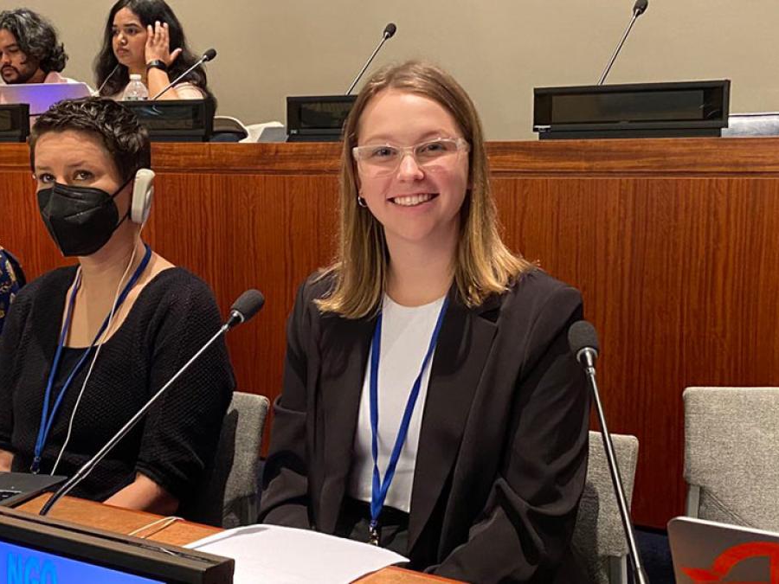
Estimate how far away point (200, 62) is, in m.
4.01
